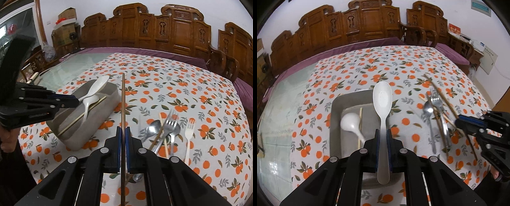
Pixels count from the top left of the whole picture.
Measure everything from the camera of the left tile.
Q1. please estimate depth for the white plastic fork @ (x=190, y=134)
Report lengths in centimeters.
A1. It's about 21.1 cm away.

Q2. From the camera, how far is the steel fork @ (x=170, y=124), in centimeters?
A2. Approximately 22.5 cm.

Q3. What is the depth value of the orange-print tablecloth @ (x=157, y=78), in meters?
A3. 0.403 m.

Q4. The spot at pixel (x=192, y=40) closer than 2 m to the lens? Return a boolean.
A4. true

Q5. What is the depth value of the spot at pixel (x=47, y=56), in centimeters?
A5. Close to 134.0 cm.

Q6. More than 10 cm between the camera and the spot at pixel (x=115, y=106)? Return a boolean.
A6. true

